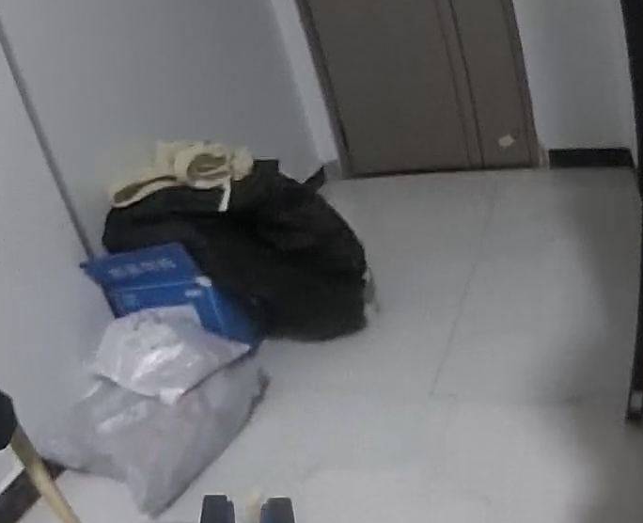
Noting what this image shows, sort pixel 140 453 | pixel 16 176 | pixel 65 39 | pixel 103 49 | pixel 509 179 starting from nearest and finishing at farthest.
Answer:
pixel 140 453
pixel 16 176
pixel 65 39
pixel 103 49
pixel 509 179

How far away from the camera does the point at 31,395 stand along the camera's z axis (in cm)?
109.2

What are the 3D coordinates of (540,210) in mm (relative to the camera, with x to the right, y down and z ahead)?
(733, -191, 1854)

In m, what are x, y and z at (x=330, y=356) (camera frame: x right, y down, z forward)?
(0.022, 0.218, 1.333)

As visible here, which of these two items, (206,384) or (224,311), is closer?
(206,384)

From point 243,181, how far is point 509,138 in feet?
4.625

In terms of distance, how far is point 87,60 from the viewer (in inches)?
51.78

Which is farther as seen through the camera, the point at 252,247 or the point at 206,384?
the point at 252,247

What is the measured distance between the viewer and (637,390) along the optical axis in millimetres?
877

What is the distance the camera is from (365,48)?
2.301 meters

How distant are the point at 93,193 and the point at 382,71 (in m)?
1.431

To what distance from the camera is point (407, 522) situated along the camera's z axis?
2.778 feet

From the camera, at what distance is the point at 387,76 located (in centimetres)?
232.6

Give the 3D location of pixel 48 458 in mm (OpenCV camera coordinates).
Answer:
(-570, 402, 1066)

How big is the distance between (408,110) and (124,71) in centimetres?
128.1

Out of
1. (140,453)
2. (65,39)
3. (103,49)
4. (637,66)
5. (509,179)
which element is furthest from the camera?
(509,179)

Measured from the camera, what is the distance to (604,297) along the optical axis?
1305 millimetres

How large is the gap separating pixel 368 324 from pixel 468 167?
123.0 centimetres

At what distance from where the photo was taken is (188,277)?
121.3 centimetres

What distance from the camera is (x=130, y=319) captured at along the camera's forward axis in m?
1.245

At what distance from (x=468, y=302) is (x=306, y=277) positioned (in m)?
0.430

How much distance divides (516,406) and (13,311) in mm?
1022
